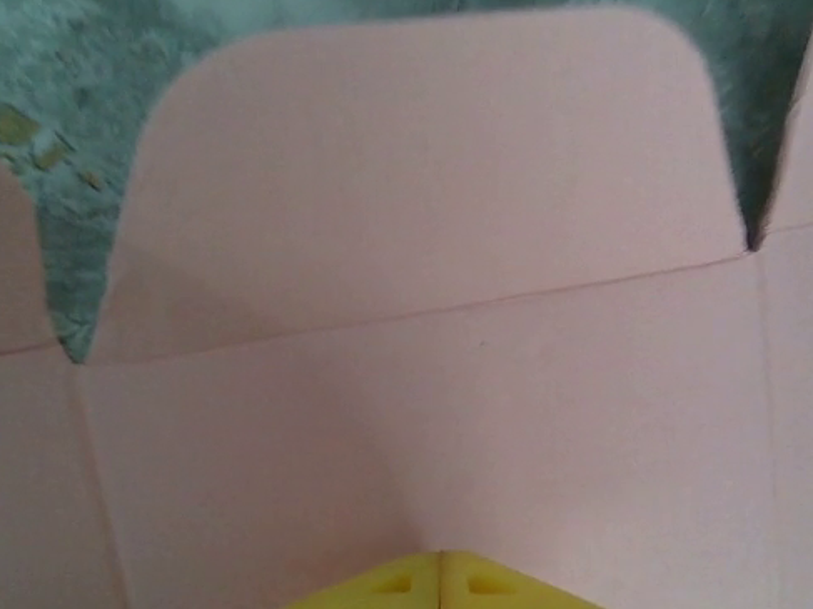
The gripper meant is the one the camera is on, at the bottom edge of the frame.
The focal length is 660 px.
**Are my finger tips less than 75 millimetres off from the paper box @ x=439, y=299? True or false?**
True.

